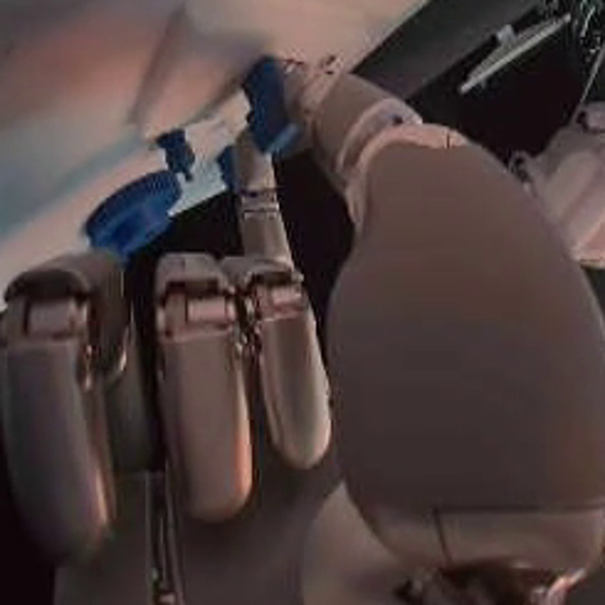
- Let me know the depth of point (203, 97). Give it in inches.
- 4.6 in.
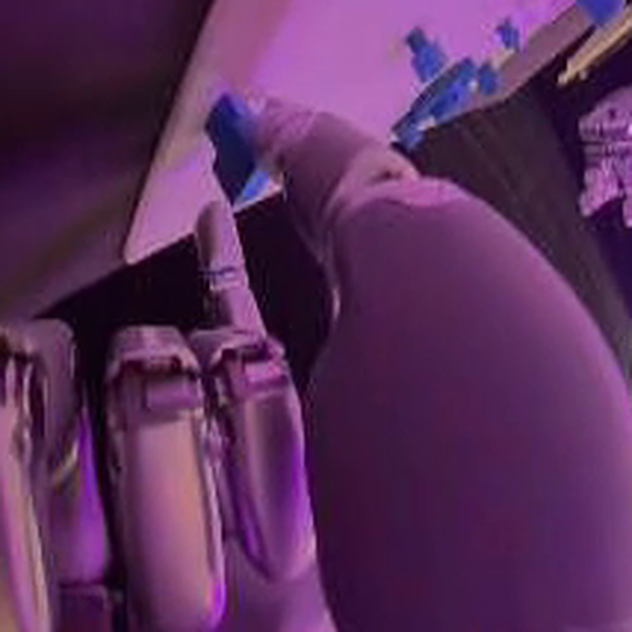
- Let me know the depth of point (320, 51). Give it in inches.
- 4.3 in.
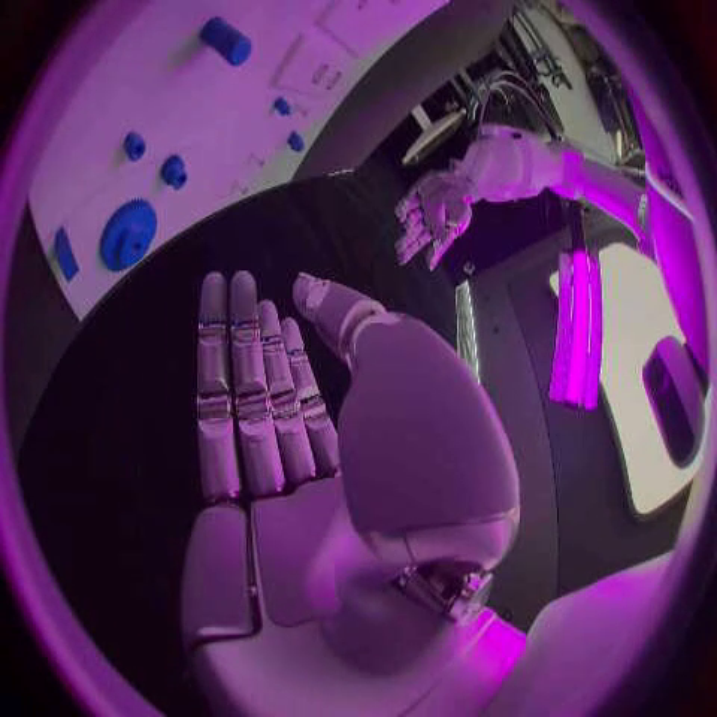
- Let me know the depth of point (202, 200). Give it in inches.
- 6.9 in.
